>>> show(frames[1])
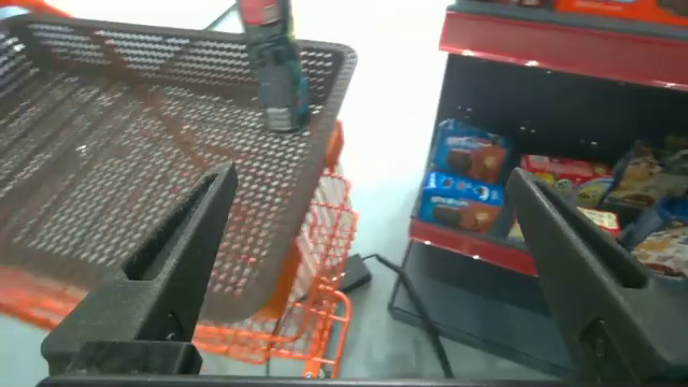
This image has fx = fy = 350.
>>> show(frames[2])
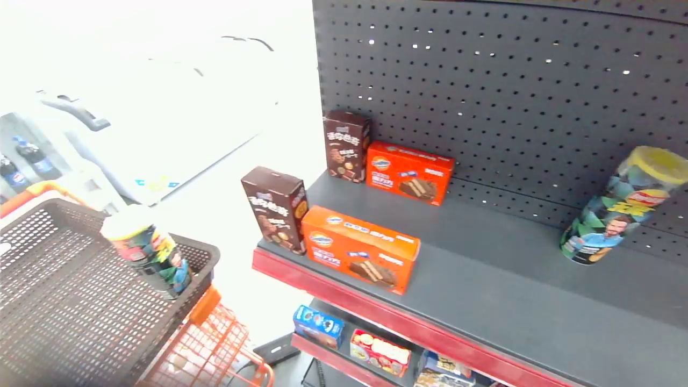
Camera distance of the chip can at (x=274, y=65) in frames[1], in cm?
36.1
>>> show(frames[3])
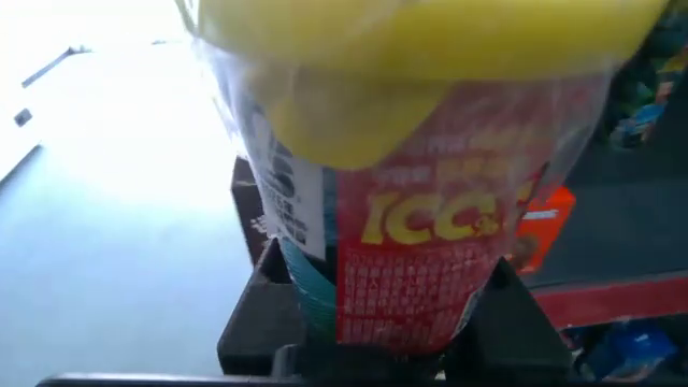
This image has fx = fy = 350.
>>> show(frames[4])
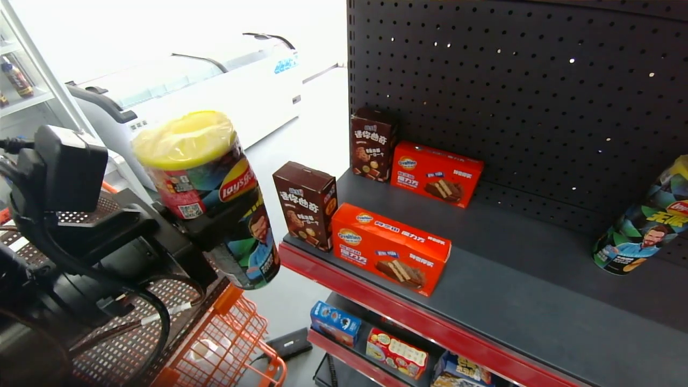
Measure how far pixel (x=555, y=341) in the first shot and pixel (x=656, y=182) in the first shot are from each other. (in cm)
48.2
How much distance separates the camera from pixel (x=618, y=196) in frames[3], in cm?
34.8
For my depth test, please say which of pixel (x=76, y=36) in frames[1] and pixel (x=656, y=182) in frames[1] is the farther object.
pixel (x=656, y=182) in frames[1]
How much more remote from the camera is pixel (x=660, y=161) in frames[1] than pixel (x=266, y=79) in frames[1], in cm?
19.6
